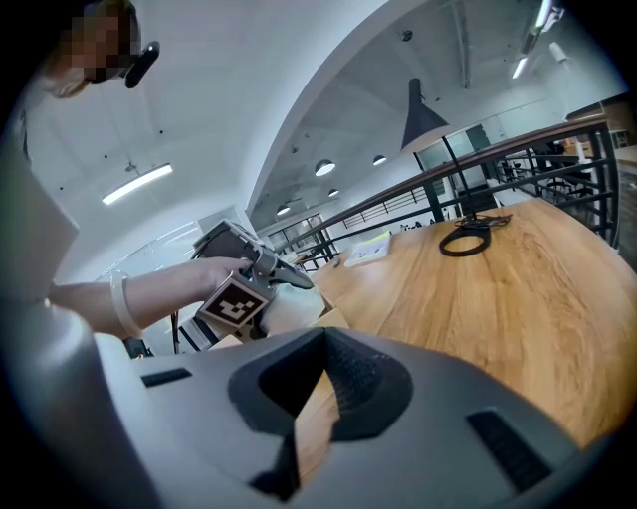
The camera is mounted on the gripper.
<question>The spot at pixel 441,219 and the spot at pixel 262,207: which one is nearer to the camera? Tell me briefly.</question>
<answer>The spot at pixel 441,219 is in front.</answer>
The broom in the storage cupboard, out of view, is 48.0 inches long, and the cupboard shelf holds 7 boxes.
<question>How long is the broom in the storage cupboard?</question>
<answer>48.0 inches</answer>
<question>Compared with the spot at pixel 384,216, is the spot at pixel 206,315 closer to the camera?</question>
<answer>Yes.</answer>
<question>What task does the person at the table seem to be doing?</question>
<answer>Handling something with a hand-held gripper</answer>
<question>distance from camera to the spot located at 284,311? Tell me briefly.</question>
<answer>It's 0.7 feet away.</answer>
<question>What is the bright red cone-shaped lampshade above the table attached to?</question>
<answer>The cone-shaped lampshade is dark grey, not bright red, and it is on a thin dark stand.</answer>
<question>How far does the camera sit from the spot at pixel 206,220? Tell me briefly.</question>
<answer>Somewhere near 8.8 feet.</answer>
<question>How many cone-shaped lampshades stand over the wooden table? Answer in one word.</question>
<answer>One</answer>
